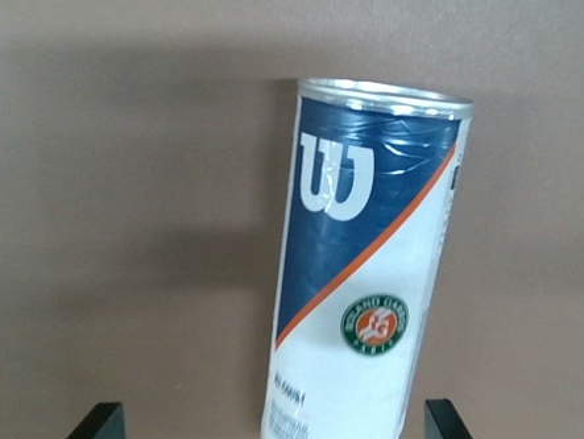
Input: How far does the camera sit from the can located at (364, 301)?
Output: ~211 mm
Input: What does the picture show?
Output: A Wilson-branded cylindrical can with a Roland Garros emblem against a plain brownish surface, with two dark gripper tips at the bottom edge.
Input: What distance separates the spot at pixel (23, 194) from the can located at (364, 301)?
Output: ~192 mm
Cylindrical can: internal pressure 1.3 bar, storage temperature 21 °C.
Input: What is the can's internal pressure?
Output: 1.3 bar
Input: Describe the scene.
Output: A tall cylindrical can with a silver rim, a large white W logo and a round Roland Garros emblem is seen against a plain brownish surface. Its label is blue and white, split by an orange diagonal stripe. Two dark gripper tips show at the bottom edge, and soft shadows fall to the left of the can.
Input: depth from camera for the spot at pixel (400, 129)
Output: ~187 mm
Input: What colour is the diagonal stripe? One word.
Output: Orange
Input: Work out how far the spot at pixel (402, 116) is from the camera's viewpoint.
Output: ~186 mm
